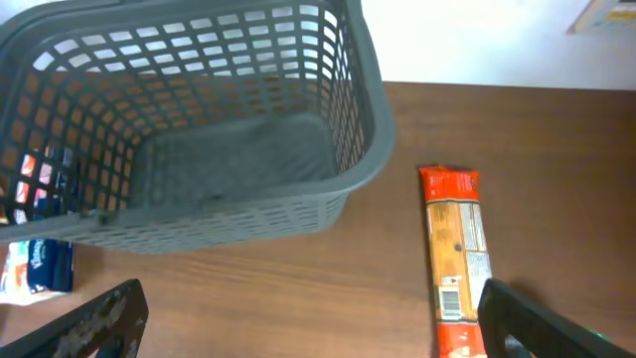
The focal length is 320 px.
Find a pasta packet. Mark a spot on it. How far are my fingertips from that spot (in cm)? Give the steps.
Where the fingertips would meet: pixel (314, 296), depth ≈ 9.5 cm
Pasta packet: pixel (455, 254), depth ≈ 48.5 cm
Ahead = object depth − fingertip depth = 48.5 − 9.5 = 39.0 cm
Right of the fingertips ≈ 21.2 cm
Down from the fingertips ≈ 8.0 cm
Straight-line distance = √(ahead² + right² + down²) = √(39.0² + 21.2² + 8.0²) = 45.1 cm
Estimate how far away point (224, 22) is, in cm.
42.6
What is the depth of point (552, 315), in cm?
6.7
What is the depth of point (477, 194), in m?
0.53
